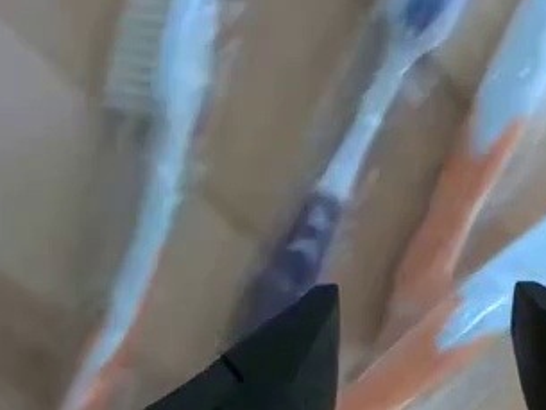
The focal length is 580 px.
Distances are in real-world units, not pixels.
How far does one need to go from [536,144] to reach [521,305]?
1.90 inches

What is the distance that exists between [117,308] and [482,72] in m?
0.093

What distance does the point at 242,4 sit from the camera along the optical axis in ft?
0.397

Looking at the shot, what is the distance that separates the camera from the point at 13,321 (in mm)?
129

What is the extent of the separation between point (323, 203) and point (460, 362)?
0.046 meters

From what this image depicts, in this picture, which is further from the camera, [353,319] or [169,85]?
[353,319]

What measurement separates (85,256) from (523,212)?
9.8 cm

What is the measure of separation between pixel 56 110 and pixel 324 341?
72mm

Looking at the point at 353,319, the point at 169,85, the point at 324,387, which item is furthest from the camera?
the point at 353,319

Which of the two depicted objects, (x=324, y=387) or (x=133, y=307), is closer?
(x=324, y=387)

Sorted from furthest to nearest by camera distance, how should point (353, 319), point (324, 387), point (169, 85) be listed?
point (353, 319), point (169, 85), point (324, 387)

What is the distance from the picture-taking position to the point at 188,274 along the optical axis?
0.426ft

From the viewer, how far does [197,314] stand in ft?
0.431

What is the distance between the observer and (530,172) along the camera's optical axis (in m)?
0.130

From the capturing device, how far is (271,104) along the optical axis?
0.410 feet

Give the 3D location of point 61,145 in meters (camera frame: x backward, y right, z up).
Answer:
(-0.124, -0.040, 0.012)

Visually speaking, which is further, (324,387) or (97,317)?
(97,317)

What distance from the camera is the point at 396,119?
0.126 m

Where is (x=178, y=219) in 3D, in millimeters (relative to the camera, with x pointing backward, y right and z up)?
(-128, -19, -3)

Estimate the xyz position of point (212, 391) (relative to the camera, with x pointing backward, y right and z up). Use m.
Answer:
(-0.068, -0.007, -0.021)

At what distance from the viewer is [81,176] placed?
0.125m

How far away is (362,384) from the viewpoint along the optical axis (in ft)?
0.412
